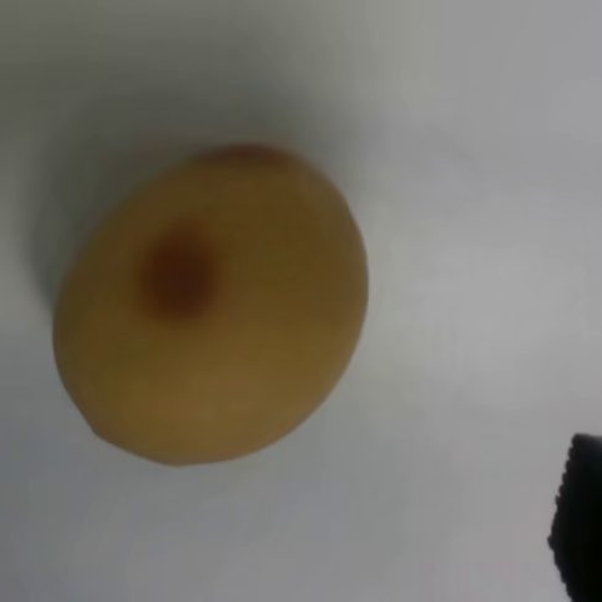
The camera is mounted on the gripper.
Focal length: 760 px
I need to point straight at the peach at [210, 309]. How much left/right, how much up/down (millimetres)? Roughly is fine. Use a full sentence.
Answer:
Depth aside, aligning with the peach at [210, 309] needs a move of 5 mm left and 20 mm up.
How far ahead of the fingertips is the peach at [210, 309], measured along the gripper's pointing direction (millimetres)? Roughly is fine. Use a full sentence.
Answer:
Along where the gripper points, the separation between its tips and the peach at [210, 309] is 26 mm.
